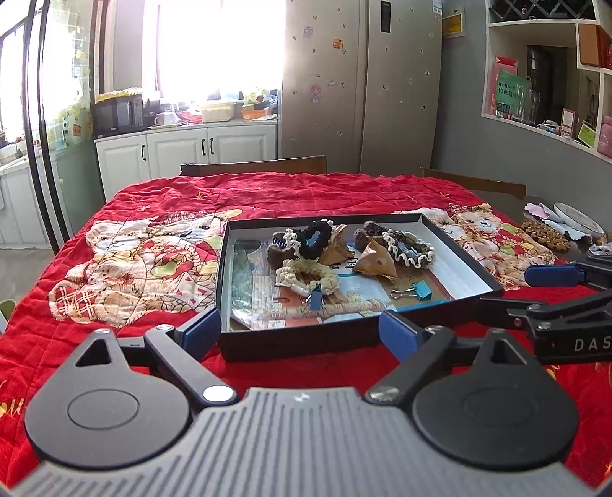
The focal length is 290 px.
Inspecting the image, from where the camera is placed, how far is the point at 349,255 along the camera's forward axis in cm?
37.6

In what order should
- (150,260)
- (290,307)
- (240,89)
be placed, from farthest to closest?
(240,89) > (150,260) > (290,307)

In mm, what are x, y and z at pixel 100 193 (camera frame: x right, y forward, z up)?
(-1639, 1855, 402)

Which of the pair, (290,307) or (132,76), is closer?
(290,307)

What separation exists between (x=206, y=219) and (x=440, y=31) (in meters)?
1.697

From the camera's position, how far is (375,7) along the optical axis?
3.631 feet

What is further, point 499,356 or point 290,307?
point 290,307

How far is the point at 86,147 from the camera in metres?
1.635

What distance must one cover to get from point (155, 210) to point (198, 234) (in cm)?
15.8

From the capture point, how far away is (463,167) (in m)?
1.359

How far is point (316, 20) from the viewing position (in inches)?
44.63

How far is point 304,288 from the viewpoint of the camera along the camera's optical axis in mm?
310

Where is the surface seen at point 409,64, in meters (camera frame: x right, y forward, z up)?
(0.598, 1.287, 1.000)

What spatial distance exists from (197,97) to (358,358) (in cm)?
232.0

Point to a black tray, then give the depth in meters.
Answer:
(298, 338), 0.236 meters

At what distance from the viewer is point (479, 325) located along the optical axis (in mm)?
279

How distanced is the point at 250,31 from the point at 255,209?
2.029 metres

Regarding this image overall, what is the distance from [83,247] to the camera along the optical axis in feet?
1.239
